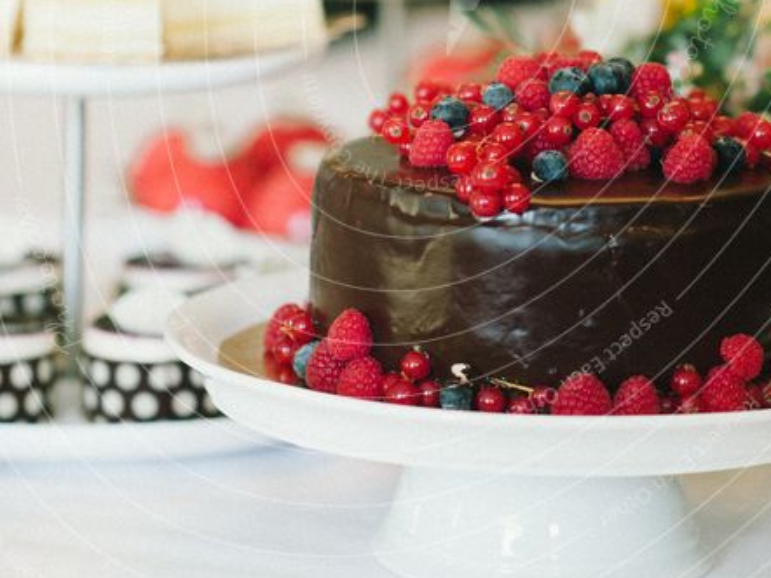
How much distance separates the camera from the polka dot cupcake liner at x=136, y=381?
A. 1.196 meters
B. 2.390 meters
A. 1.196 meters
